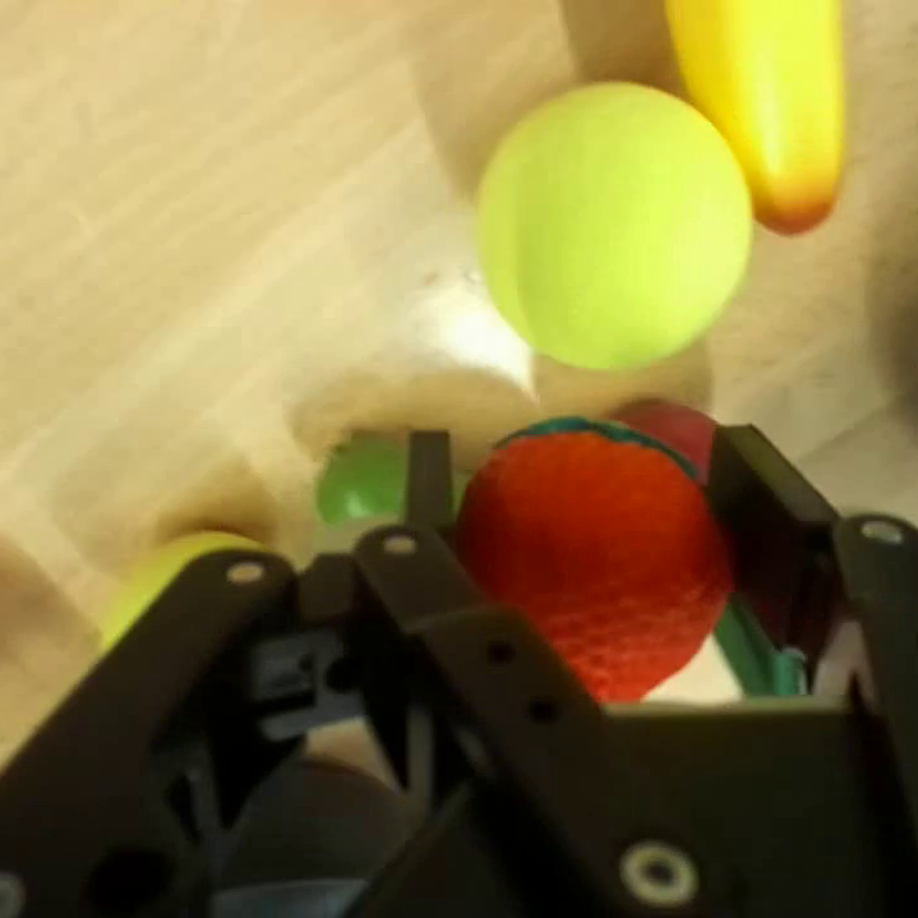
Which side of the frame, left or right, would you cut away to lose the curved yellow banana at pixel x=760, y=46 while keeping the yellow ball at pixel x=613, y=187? right
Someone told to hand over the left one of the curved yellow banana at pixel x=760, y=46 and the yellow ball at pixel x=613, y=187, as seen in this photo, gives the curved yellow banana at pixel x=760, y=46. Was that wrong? yes
